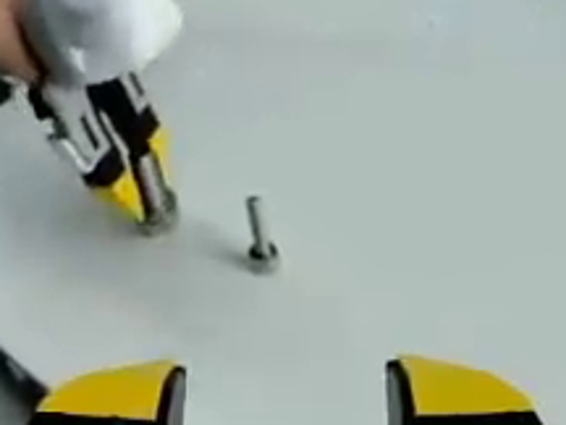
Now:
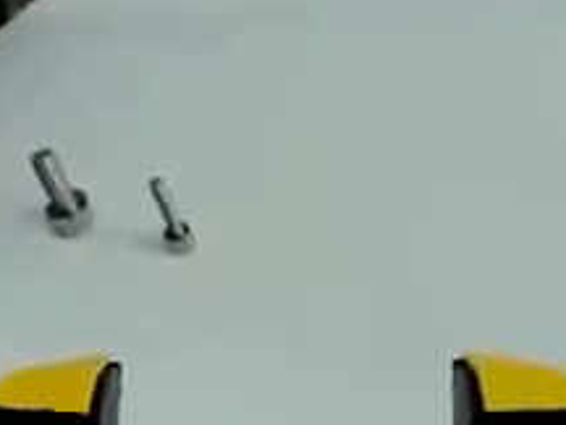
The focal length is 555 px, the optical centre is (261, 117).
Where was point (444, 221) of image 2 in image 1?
[529, 285]
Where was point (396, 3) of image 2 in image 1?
[509, 56]
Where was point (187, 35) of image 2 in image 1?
[297, 55]
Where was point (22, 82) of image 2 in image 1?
hidden
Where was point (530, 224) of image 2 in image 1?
out of view
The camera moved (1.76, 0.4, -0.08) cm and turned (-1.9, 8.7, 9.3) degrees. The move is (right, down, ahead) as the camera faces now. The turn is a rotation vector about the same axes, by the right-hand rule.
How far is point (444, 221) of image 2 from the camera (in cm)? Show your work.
Match in image 1: (529, 285)
Lens distortion: too large to triangulate
Estimated depth ~ 34.0 cm
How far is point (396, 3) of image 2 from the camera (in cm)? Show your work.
Match in image 1: (509, 56)
Lens distortion: too large to triangulate
Estimated depth ~ 60.0 cm
